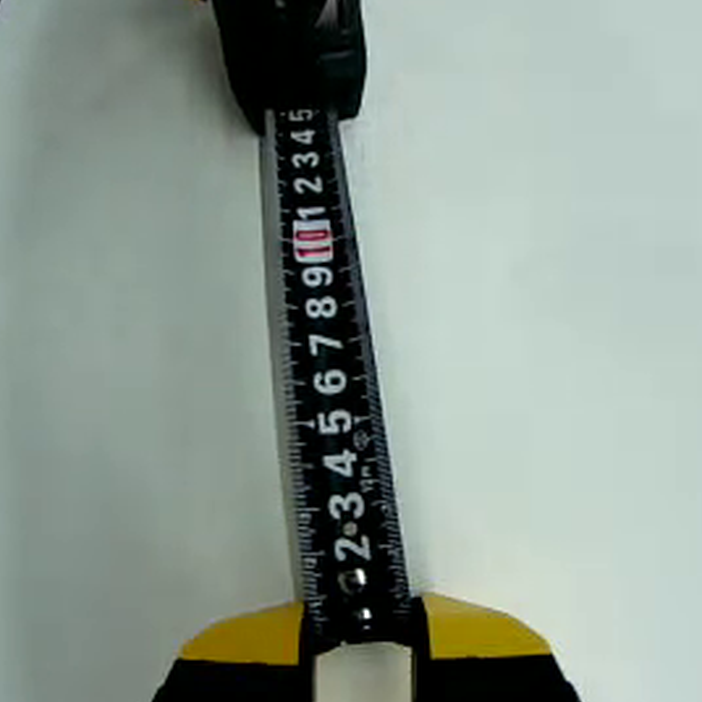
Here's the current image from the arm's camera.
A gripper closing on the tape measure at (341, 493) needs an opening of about 2.3 centimeters.
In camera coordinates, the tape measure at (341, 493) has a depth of 12.3 centimeters.
